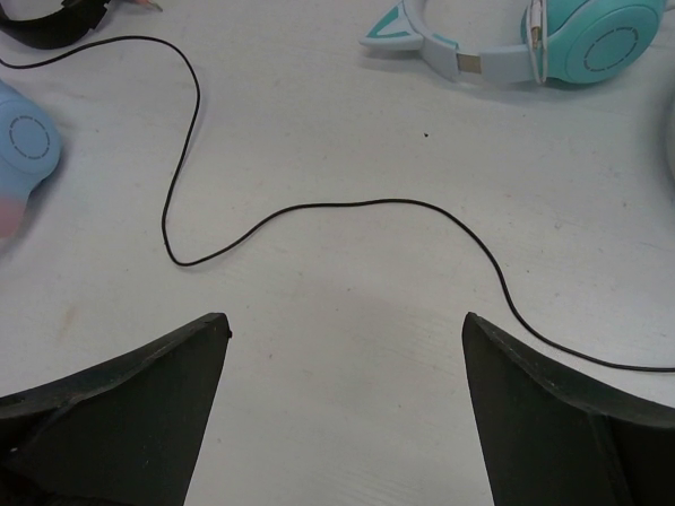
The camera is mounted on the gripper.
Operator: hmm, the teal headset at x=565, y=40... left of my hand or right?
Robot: Right.
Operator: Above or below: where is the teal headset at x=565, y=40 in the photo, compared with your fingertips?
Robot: Above.
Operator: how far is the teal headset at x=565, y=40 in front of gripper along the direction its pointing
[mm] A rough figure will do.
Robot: 217 millimetres.
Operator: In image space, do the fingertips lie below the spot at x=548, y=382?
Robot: No.
